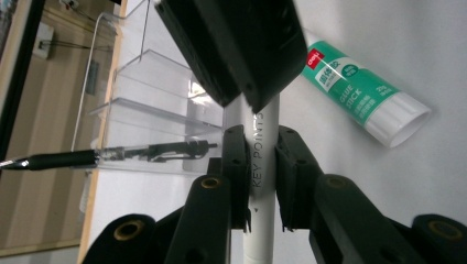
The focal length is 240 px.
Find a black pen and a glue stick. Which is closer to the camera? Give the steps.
Black pen: at (160, 153), depth ≈ 17.1 cm
Glue stick: at (391, 114), depth ≈ 11.0 cm
Depths: 11.0 < 17.1
Closer to the camera: glue stick
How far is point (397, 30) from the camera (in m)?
0.138
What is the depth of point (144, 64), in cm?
16.3
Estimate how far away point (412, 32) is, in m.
0.133
